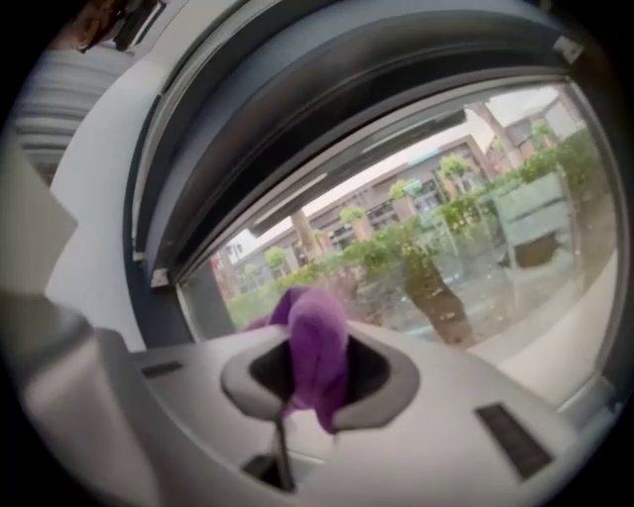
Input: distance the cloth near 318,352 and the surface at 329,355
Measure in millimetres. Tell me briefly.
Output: The estimated distance from the surface at 329,355 to the cloth near 318,352 is 7 mm.
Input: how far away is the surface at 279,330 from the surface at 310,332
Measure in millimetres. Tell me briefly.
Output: The real-world distance between the surface at 310,332 and the surface at 279,330 is approximately 23 mm.
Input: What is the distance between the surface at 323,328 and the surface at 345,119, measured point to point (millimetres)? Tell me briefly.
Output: The 3D distance between the surface at 323,328 and the surface at 345,119 comes to 133 mm.
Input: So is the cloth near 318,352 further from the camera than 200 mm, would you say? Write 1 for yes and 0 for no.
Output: 0
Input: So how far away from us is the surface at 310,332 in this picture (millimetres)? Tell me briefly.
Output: The depth of the surface at 310,332 is 76 mm.
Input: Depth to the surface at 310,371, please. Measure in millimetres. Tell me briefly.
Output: From where the picture was taken, the surface at 310,371 is about 76 mm away.
